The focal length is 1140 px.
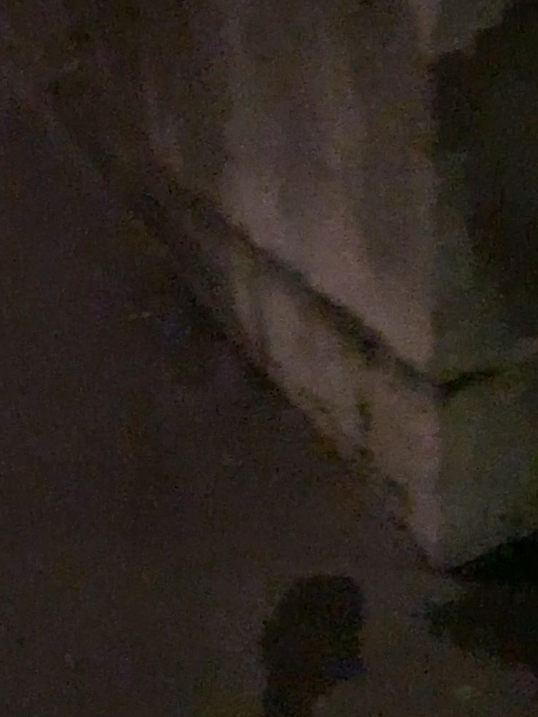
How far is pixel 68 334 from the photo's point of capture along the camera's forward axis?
2.41 metres

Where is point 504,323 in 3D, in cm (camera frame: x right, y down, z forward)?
(33, -5, 161)

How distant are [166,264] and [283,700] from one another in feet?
4.01

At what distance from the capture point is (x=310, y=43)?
168 centimetres

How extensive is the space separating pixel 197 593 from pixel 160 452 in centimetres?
36

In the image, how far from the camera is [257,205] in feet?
6.56

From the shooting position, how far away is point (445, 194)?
1.51m

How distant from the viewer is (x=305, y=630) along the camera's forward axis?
1710 mm

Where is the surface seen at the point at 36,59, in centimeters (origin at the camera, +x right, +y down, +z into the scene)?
(-65, -83, 315)

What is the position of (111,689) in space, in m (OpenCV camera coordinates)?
(-0.22, 0.47, 1.65)

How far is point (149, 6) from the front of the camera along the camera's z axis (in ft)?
7.35

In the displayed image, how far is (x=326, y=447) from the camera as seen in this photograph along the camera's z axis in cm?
201

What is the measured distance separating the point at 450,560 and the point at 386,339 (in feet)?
1.16

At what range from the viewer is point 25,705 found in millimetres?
1635

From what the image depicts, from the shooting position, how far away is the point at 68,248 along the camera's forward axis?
2.70 meters
